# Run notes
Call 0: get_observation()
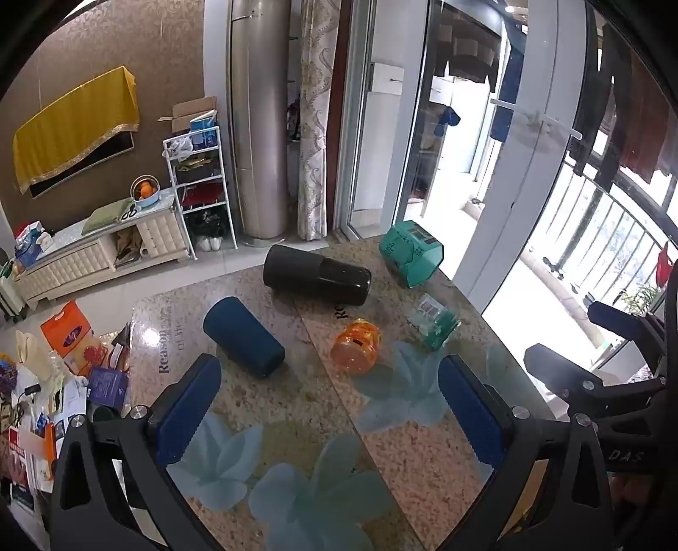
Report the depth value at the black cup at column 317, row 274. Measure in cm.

41.3 cm.

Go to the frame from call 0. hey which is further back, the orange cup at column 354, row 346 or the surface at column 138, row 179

The surface at column 138, row 179.

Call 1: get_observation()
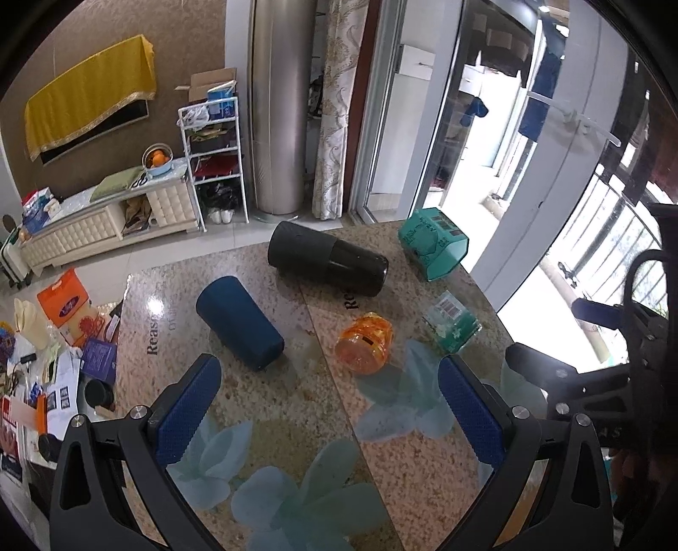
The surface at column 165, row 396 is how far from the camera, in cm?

7.3 cm.

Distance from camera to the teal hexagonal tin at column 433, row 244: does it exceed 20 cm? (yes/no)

Yes.

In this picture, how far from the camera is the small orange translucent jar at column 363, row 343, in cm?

28.6 cm.

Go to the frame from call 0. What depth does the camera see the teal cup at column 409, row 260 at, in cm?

44.6 cm.

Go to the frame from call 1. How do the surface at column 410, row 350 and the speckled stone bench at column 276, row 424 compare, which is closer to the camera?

The speckled stone bench at column 276, row 424.

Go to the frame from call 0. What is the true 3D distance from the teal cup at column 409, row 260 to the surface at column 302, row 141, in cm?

119.3 cm.

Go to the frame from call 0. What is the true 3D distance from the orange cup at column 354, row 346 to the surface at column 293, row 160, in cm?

156.8 cm.

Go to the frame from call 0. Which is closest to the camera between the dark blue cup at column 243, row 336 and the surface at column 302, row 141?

The dark blue cup at column 243, row 336.

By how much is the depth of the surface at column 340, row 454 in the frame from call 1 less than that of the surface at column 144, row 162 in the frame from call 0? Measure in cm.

103.0 cm.

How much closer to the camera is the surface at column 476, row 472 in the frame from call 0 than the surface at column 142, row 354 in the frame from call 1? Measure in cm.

4.8 cm.

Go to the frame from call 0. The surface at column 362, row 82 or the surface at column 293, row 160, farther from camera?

The surface at column 293, row 160.

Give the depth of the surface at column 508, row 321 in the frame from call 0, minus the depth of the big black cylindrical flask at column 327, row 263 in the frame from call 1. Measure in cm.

104.8 cm.

